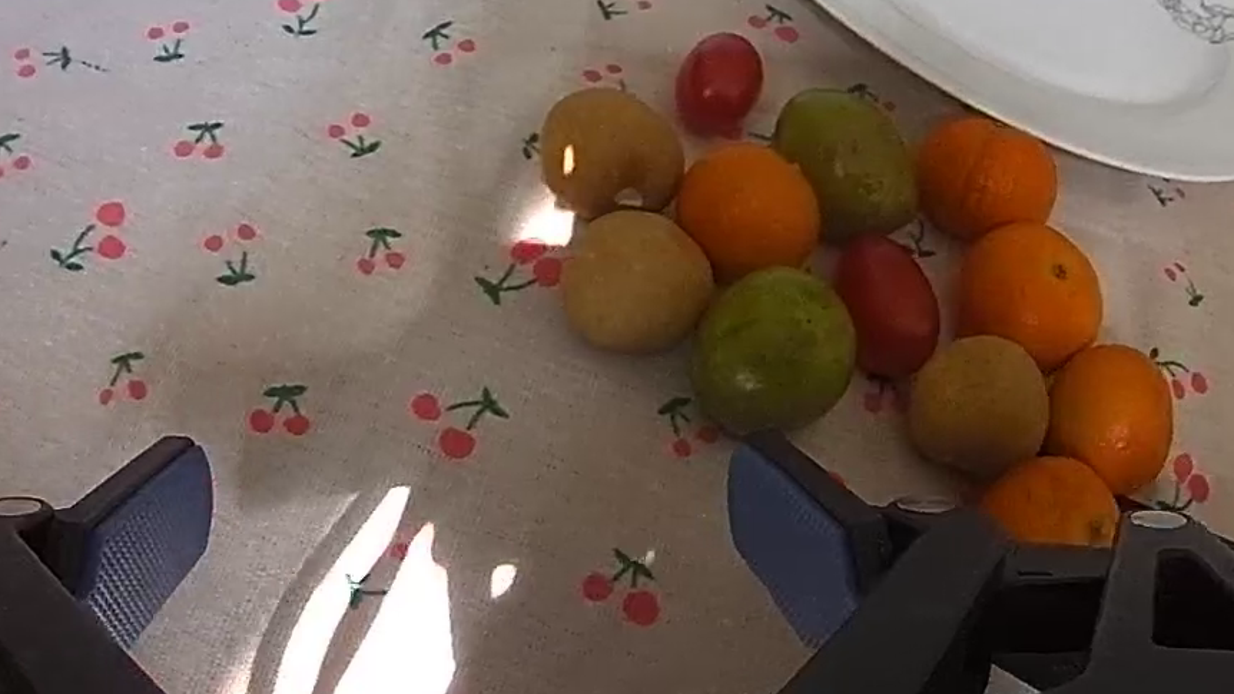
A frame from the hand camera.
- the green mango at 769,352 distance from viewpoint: 17.9 centimeters
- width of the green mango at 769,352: 3.1 centimeters
